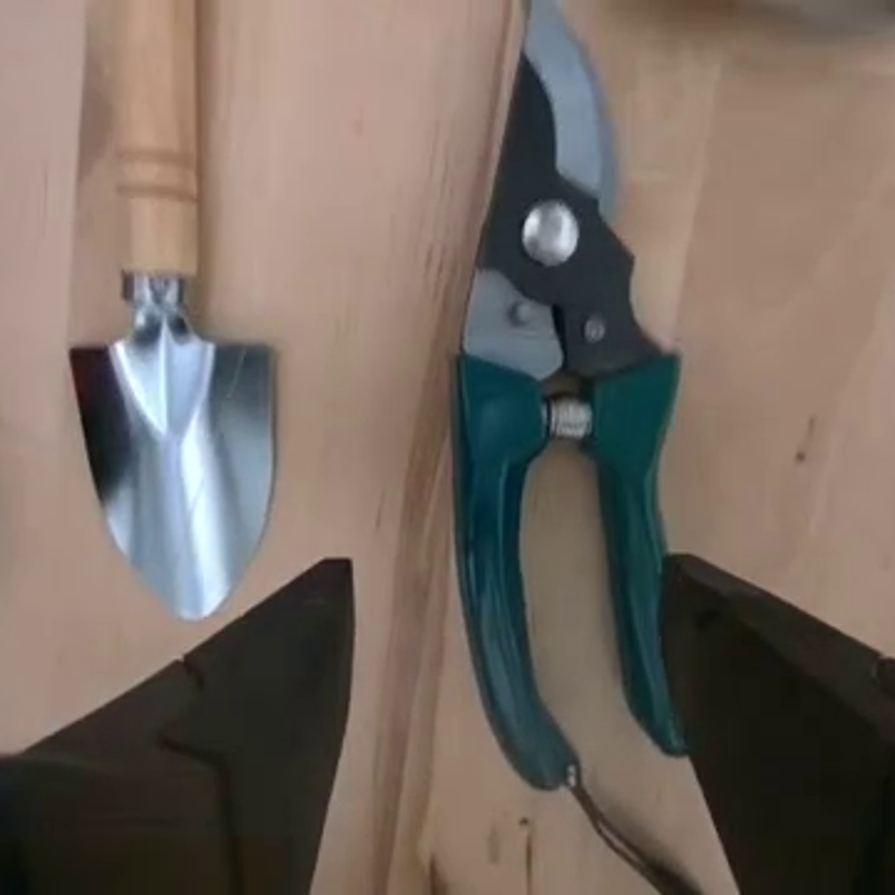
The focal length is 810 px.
<question>If I rotate the picture 270 degrees clockwise, is the gripper above or below the wooden-handled trowel at pixel x=175, y=374?</question>
<answer>Above</answer>
<question>Which is nearer the right edge of the frame, the wooden-handled trowel at pixel x=175, y=374 or the green-handled pruning shears at pixel x=635, y=461?</question>
<answer>The green-handled pruning shears</answer>
